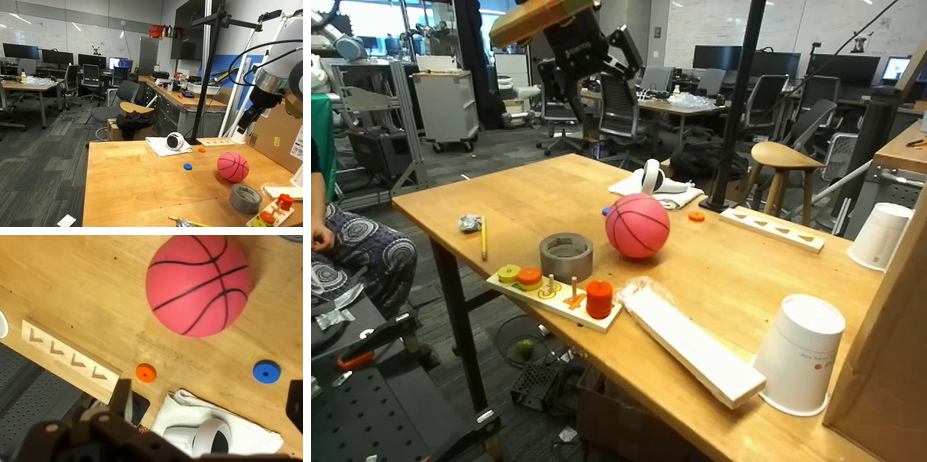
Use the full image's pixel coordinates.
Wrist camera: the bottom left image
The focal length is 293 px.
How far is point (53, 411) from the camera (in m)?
1.107
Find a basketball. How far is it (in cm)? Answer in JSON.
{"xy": [198, 284], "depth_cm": 28.8}
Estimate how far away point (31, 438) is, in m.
0.101
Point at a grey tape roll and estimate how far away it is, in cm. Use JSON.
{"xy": [302, 235], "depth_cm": 28.6}
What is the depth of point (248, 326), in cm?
41.1
